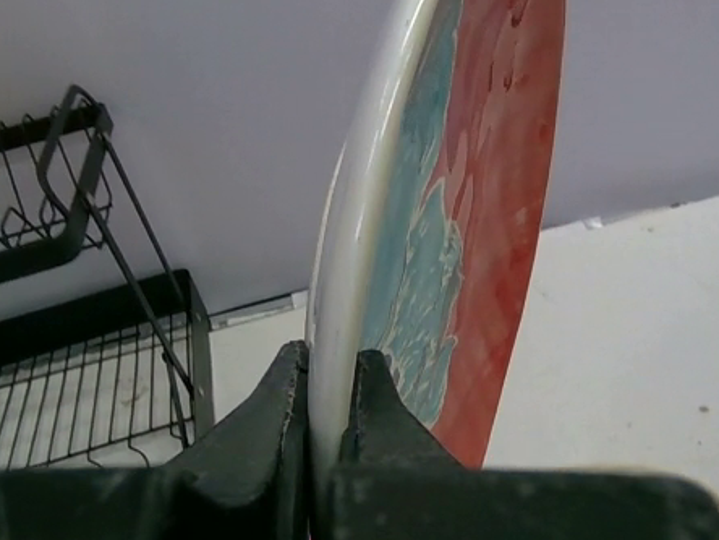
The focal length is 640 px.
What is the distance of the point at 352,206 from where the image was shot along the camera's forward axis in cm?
9.1

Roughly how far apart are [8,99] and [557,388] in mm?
479

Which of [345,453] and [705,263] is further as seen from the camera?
[705,263]

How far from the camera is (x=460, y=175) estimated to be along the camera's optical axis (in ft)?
0.572

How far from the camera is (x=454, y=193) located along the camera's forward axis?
17.5 centimetres

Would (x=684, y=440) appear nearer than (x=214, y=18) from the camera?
Yes

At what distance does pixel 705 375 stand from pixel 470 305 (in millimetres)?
351

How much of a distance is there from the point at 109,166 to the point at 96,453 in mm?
239

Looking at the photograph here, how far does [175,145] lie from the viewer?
53.7 centimetres

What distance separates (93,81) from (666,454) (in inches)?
19.86

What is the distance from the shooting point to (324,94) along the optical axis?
529 millimetres

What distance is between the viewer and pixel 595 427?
46.4 centimetres

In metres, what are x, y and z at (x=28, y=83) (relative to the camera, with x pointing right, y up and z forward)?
(-0.251, 0.141, 0.483)

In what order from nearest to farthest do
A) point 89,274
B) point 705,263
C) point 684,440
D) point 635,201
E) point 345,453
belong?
point 345,453, point 684,440, point 705,263, point 89,274, point 635,201

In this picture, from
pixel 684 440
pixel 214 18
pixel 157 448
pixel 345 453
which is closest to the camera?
pixel 345 453

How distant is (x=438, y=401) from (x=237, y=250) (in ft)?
1.426

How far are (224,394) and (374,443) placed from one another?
1.600ft

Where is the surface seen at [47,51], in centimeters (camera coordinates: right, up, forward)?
(-23.0, 16.1, 47.2)

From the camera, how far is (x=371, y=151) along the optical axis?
0.092 metres

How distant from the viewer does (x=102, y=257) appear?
0.595 metres

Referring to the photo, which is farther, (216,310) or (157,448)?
(216,310)

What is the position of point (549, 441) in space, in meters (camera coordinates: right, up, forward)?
(0.140, -0.126, 0.462)

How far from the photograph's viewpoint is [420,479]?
33 mm
